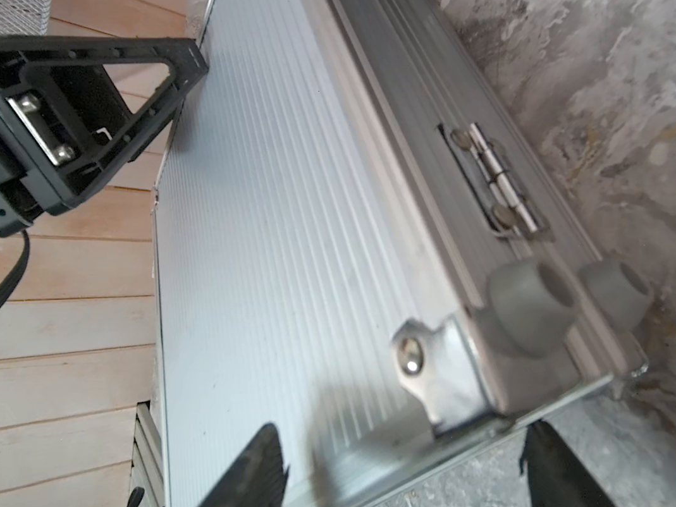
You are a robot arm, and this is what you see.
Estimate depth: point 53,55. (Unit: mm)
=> 186
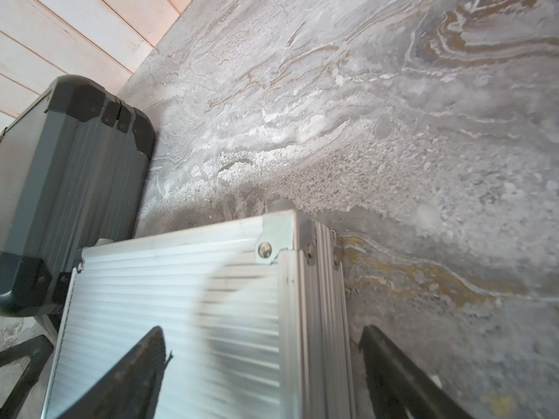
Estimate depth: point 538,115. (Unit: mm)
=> 116
